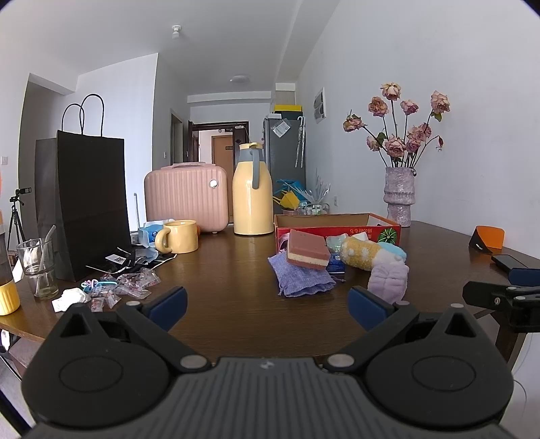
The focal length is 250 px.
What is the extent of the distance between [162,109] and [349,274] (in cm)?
347.1

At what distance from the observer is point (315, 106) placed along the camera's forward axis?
104.83 inches

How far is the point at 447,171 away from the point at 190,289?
104.3 cm

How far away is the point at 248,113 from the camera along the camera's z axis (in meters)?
4.840

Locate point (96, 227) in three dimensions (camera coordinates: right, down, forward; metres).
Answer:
(-0.412, 0.004, 0.504)

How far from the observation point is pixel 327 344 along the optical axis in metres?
0.270

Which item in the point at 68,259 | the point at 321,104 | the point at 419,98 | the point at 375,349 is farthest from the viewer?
the point at 321,104

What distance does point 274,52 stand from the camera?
285.4 cm

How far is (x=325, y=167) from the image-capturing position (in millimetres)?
2625

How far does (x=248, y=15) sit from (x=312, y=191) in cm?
228.4

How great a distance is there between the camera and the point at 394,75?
1.114 metres

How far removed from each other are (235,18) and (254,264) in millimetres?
2722

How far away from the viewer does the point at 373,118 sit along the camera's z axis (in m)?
1.447

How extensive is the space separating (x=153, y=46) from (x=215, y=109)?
246.4cm

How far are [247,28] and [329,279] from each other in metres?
2.988

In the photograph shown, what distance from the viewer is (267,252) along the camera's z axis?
0.648 meters

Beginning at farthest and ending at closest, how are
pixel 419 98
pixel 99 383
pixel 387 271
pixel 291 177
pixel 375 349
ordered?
1. pixel 291 177
2. pixel 419 98
3. pixel 387 271
4. pixel 375 349
5. pixel 99 383

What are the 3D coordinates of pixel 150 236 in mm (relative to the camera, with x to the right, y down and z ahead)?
(-339, 33, 668)

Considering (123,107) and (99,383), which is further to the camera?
(123,107)

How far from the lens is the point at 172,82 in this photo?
3333 mm

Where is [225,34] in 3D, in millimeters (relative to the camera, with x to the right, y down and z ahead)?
(-509, -2266, 2346)

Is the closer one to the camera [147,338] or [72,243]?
[147,338]

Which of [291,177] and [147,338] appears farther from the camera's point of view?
[291,177]
